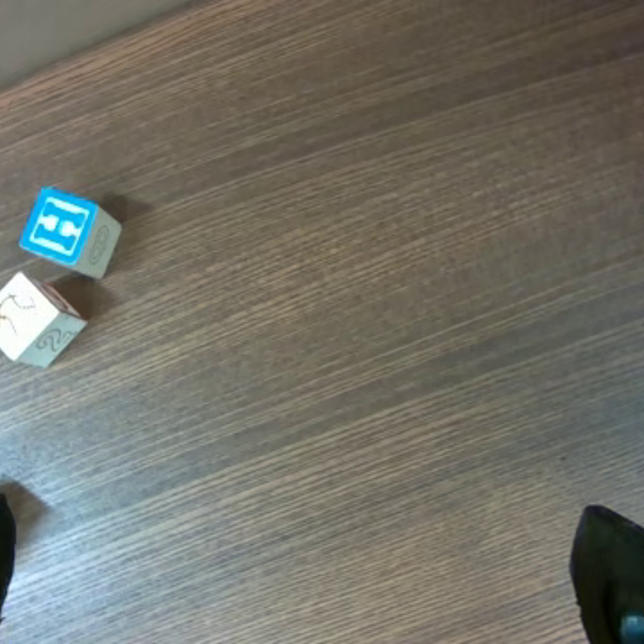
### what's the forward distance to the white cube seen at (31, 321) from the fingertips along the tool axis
The white cube seen at (31, 321): 16.3 cm.

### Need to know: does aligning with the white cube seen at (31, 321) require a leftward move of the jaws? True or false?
true

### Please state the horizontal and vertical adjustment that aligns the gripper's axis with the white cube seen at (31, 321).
Move 11.9 cm left and 3.7 cm down.

